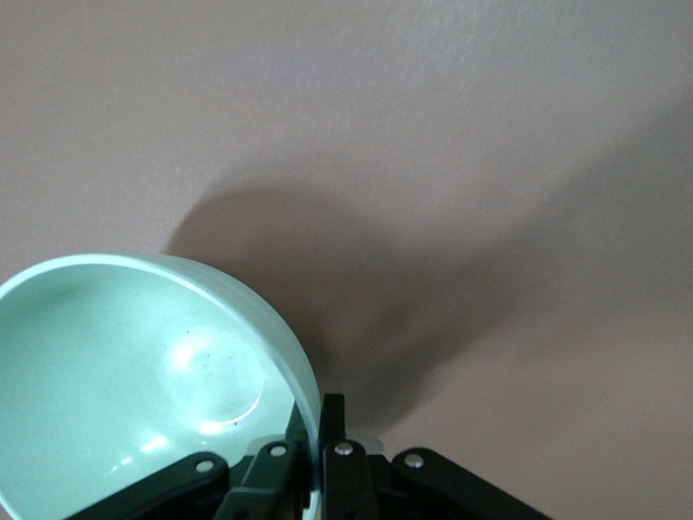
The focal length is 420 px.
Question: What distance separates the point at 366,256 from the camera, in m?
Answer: 0.173 m.

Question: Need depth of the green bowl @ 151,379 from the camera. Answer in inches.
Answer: 7.1 in.

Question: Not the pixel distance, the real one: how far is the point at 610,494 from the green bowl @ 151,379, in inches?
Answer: 8.0 in.

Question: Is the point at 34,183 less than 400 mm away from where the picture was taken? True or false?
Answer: True.

